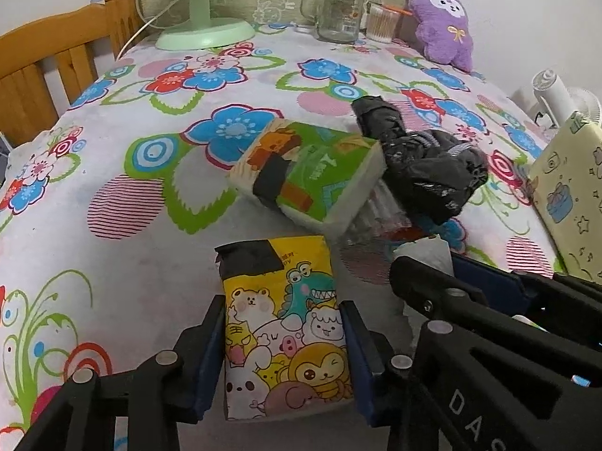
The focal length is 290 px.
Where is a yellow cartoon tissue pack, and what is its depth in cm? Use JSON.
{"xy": [283, 325], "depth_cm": 10.0}
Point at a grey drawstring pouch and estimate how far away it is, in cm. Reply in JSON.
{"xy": [425, 165], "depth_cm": 14.4}
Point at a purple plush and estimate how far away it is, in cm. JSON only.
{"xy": [443, 23], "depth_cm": 38.0}
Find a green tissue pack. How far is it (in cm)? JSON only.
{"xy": [312, 179], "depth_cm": 13.4}
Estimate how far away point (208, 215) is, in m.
0.166
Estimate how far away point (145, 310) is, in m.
0.127
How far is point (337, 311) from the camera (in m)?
0.106
